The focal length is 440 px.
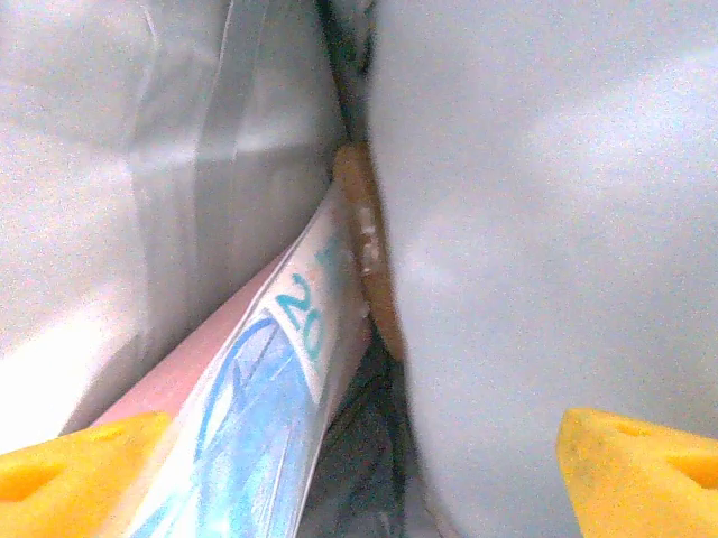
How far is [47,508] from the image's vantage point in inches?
2.32

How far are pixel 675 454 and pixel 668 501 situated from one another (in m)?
0.011

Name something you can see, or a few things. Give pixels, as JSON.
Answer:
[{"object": "blue-and-white booklet", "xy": [265, 416]}]

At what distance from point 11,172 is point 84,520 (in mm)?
115

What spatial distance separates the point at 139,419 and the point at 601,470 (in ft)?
0.286

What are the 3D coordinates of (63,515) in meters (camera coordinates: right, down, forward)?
(-0.042, 0.035, 0.061)

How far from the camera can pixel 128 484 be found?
0.077 metres

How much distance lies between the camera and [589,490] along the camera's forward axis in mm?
83

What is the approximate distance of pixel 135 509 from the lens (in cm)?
7.9

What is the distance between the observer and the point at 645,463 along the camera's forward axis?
6.7 centimetres

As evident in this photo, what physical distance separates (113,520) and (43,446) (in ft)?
0.059

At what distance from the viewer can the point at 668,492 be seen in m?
0.062

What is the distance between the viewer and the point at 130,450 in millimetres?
78

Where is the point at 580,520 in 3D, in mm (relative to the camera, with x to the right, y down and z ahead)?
(44, 50, 87)

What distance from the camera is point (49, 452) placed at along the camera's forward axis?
73mm
